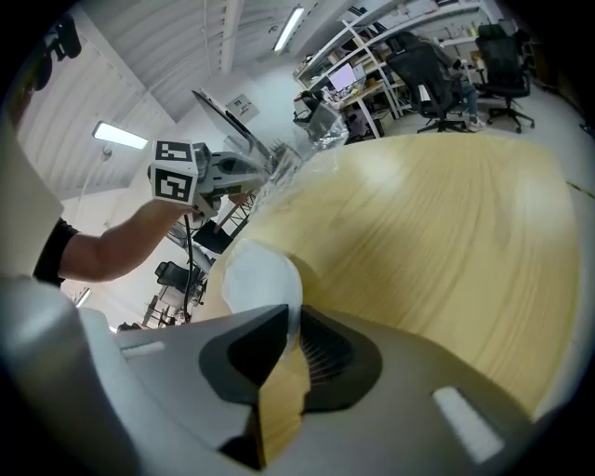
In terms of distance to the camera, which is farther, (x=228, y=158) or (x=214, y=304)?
(x=214, y=304)

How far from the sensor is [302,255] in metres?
0.204

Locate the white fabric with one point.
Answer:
(256,279)

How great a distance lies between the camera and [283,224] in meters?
0.306

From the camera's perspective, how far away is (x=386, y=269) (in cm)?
11.4

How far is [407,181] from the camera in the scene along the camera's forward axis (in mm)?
150

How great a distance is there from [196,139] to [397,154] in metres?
3.332

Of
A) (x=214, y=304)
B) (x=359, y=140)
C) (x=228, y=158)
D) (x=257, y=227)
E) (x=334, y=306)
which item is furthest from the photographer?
(x=359, y=140)

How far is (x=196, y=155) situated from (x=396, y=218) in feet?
0.950

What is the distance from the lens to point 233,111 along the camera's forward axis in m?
2.051

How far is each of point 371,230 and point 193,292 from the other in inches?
138.44

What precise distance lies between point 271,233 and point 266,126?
3.096 metres

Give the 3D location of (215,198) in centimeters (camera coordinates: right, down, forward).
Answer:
(-14.7, -6.8, 23.0)

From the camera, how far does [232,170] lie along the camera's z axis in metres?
0.232

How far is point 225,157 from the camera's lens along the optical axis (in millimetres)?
220

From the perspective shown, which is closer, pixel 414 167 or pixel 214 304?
pixel 414 167

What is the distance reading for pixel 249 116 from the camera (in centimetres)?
221.3

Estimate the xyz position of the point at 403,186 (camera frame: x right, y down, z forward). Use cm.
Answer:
(13.8, -6.4, 15.0)
